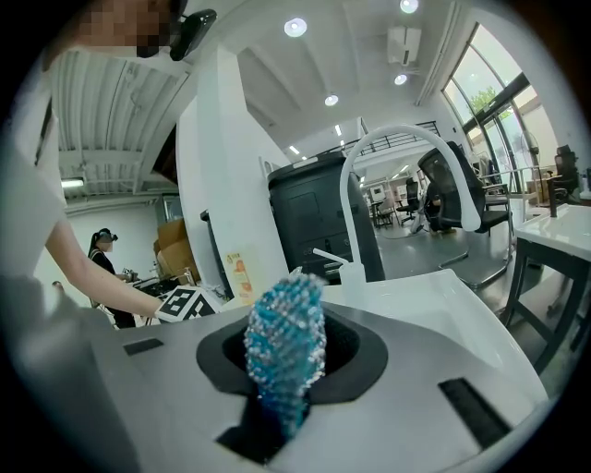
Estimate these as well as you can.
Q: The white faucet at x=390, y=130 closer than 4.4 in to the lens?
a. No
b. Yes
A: a
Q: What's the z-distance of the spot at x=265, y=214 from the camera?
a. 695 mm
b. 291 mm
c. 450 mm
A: a
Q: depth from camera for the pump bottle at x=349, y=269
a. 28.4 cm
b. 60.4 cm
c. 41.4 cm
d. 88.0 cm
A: a
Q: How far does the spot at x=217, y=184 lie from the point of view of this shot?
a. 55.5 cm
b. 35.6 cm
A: a
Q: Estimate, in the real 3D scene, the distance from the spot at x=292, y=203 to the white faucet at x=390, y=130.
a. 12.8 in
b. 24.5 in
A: b
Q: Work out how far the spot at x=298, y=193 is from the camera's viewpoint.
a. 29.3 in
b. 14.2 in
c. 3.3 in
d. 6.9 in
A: a
